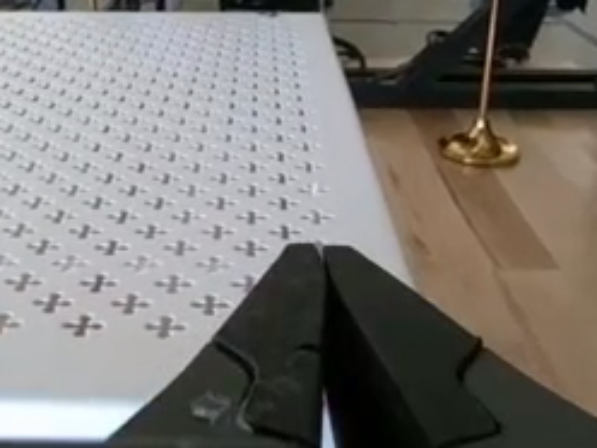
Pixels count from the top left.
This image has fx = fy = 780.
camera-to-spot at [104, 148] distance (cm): 21.0
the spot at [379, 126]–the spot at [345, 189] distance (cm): 48.4
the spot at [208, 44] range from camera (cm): 30.0
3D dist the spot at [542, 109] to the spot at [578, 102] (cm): 3.4
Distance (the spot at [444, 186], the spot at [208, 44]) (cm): 30.7
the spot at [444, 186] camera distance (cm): 57.1
